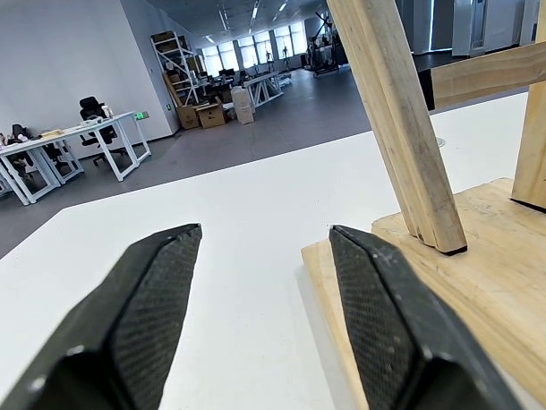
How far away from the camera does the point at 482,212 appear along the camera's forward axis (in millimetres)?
225

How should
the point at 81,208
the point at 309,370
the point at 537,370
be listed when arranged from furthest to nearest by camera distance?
the point at 81,208 → the point at 309,370 → the point at 537,370

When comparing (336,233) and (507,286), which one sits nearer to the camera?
(336,233)

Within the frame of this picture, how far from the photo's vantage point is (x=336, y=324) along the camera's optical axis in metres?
0.165

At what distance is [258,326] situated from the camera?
0.688 feet

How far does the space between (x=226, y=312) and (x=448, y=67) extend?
244 mm

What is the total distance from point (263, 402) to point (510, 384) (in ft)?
0.434

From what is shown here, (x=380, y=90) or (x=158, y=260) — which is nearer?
(x=158, y=260)

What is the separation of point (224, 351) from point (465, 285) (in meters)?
0.168

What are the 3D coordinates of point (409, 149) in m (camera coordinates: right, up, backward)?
(0.087, 0.035, -0.176)

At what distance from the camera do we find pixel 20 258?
0.430 metres

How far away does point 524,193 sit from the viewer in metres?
0.218

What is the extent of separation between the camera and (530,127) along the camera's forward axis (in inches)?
8.15

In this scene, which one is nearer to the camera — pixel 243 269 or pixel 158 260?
pixel 158 260

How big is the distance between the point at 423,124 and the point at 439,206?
5.3 centimetres

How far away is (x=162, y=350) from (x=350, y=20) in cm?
19.9

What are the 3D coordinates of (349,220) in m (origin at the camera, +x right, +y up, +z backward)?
(0.089, -0.018, -0.314)

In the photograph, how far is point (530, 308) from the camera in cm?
14.1

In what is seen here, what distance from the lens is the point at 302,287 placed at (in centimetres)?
23.6

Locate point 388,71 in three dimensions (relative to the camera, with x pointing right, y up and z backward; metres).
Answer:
(0.069, 0.081, -0.169)

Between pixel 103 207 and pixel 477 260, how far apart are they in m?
0.609

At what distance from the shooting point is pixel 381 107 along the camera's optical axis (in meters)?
0.182

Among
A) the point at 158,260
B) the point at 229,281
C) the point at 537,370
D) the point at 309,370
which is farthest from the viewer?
the point at 229,281
